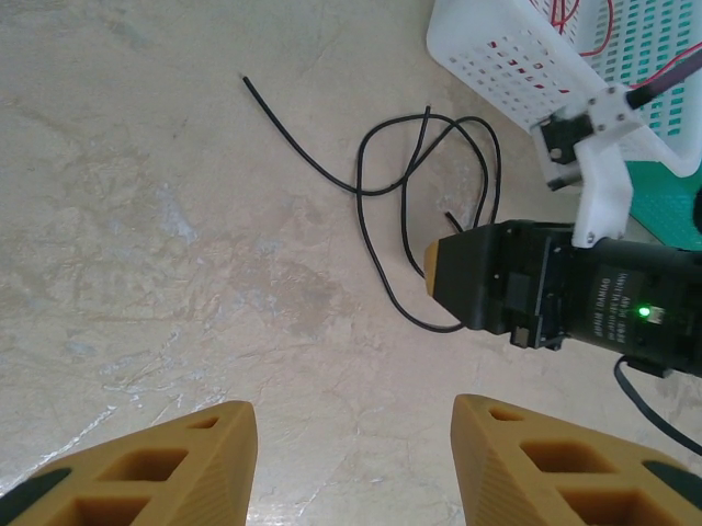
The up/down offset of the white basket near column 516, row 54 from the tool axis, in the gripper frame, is 7.1 cm up.
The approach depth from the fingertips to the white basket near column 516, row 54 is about 24.4 cm.
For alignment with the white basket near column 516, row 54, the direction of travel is right.
